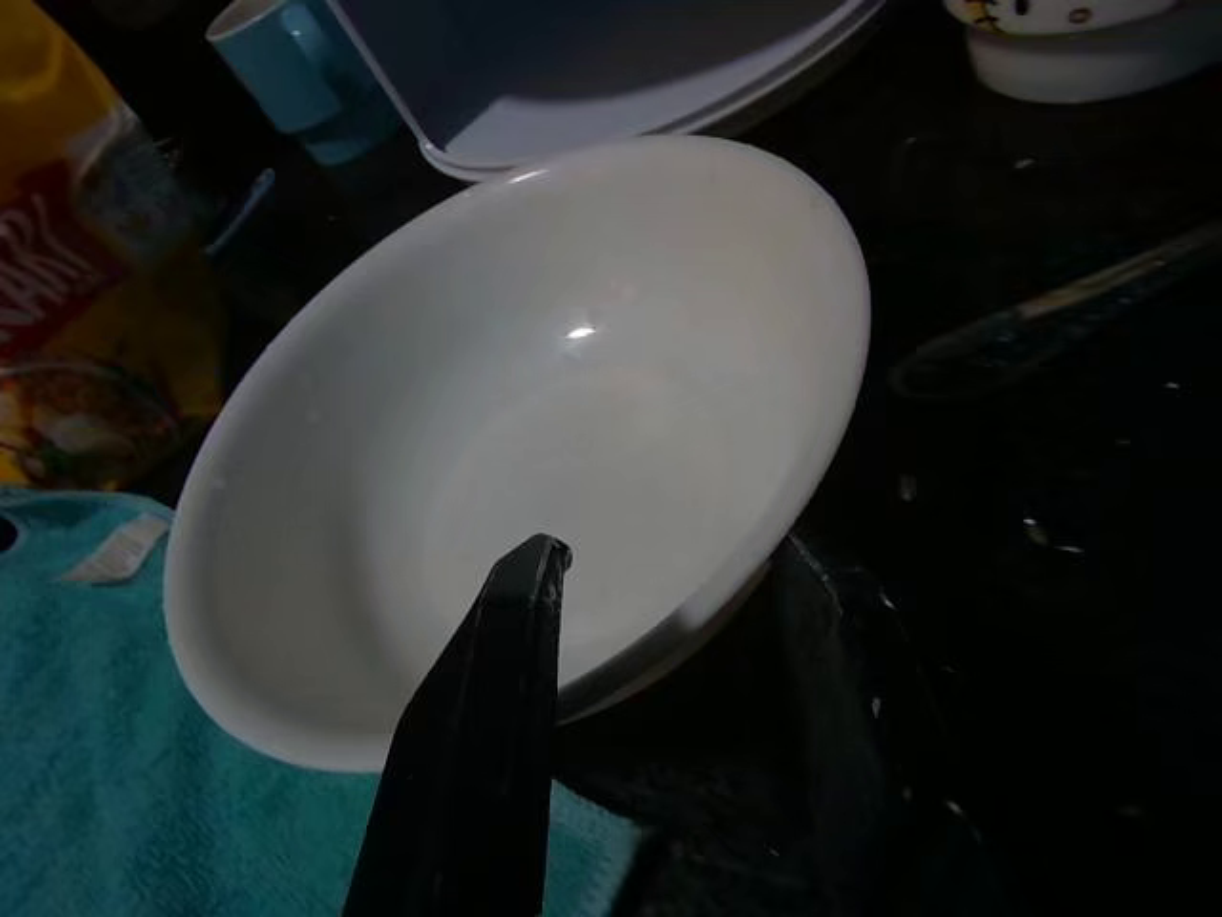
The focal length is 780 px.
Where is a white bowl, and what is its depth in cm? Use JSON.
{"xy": [516, 438], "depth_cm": 19.5}
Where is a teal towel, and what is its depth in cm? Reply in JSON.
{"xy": [115, 801], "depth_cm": 18.3}
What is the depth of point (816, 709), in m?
0.080
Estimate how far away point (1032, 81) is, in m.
0.219
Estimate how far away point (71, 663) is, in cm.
22.3
